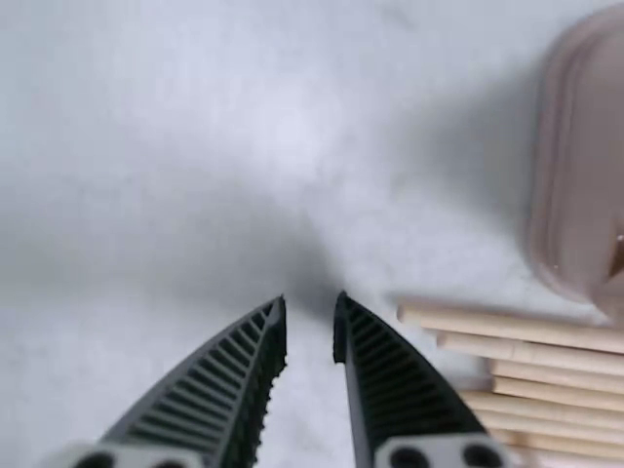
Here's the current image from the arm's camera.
the point at 569,157 z distance from camera: 0.115 meters
closer: the point at 134,346 or the point at 382,33: The point at 382,33
the point at 46,328 camera range: 0.136 meters
range to the point at 504,399: 0.129 meters
depth reading for the point at 467,245: 0.125 meters
the point at 504,331 depth estimate: 0.124 meters
the point at 569,157 distance from the point at 467,245: 0.034 meters
the point at 134,346 to the point at 504,331 dist: 0.110 meters
